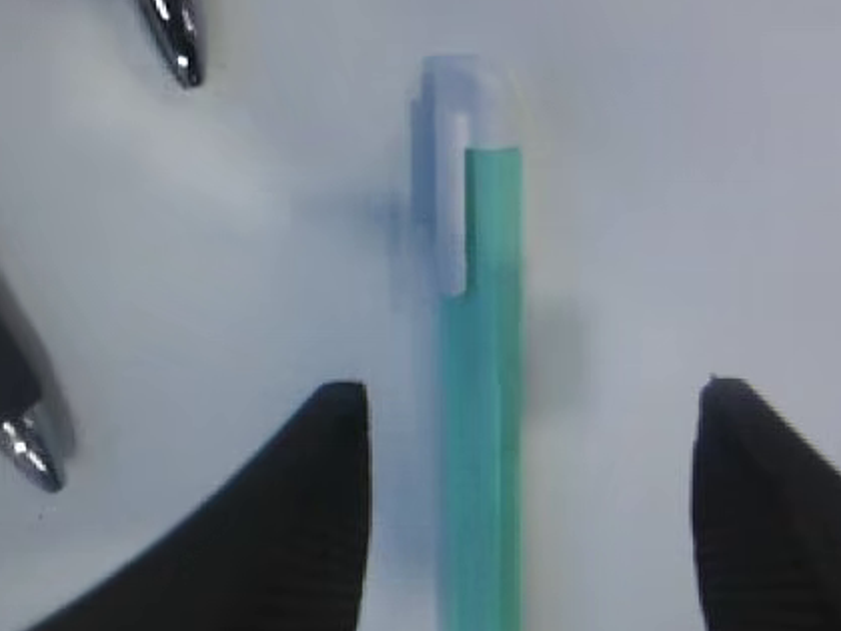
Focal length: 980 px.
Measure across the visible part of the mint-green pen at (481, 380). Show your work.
Actual size ≈ 1.4 cm
Edges: (441, 382), (521, 379)
Apparent size = √((521 - 441)² + (382 - 379)²) = 80 px
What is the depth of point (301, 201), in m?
0.16
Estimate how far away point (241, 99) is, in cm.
15.8
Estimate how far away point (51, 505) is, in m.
0.18
